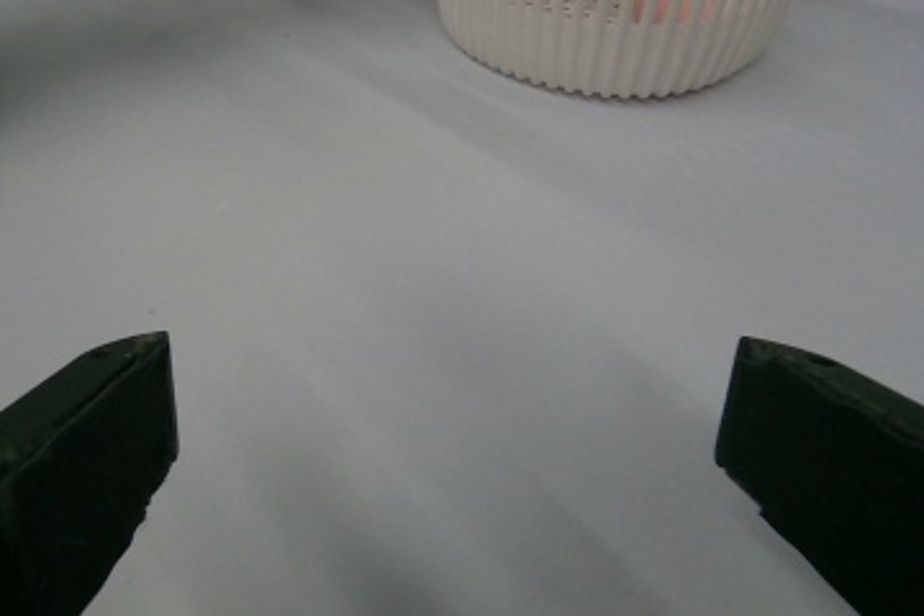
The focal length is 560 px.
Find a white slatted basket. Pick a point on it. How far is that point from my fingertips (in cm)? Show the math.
Where the fingertips would meet: at (433, 340), depth ≈ 11.2 cm
White slatted basket: at (607, 47), depth ≈ 20.4 cm
Forward = object depth - fingertip depth = 20.4 - 11.2 = 9.2 cm
Right of the fingertips ≈ 7.1 cm
Down from the fingertips ≈ -10.2 cm
Total distance = sqrt(forward^2 + right^2 + down^2) = sqrt(9.2^2 + 7.1^2 + (-10.2)^2) = 15.5 cm
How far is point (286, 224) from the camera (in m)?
0.196
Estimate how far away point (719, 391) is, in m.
0.139
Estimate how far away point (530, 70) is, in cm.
22.7
